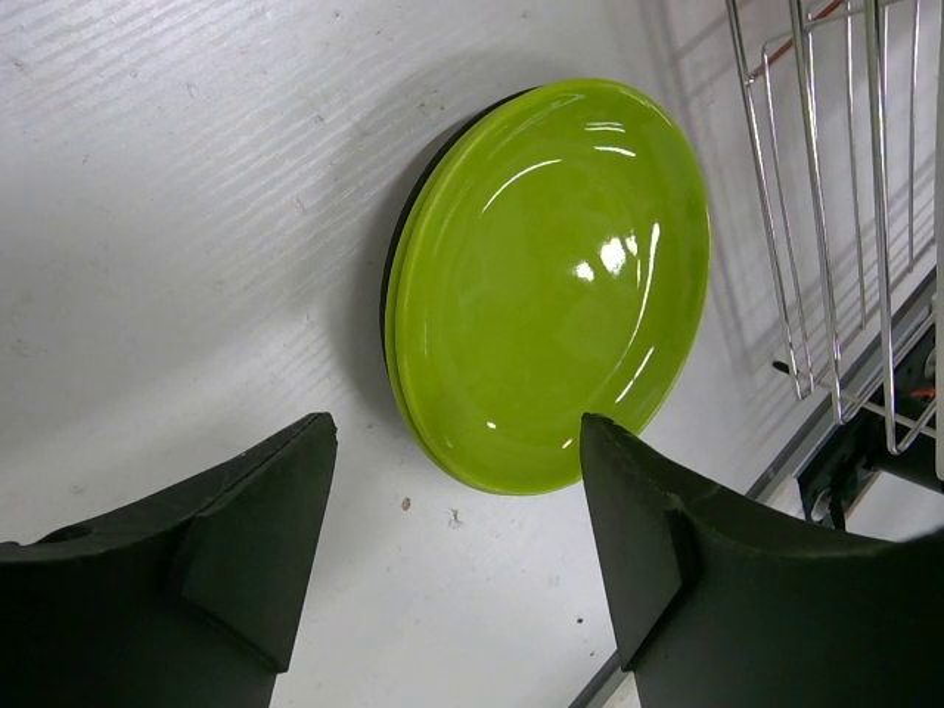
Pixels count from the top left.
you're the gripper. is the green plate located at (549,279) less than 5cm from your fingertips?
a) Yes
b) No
b
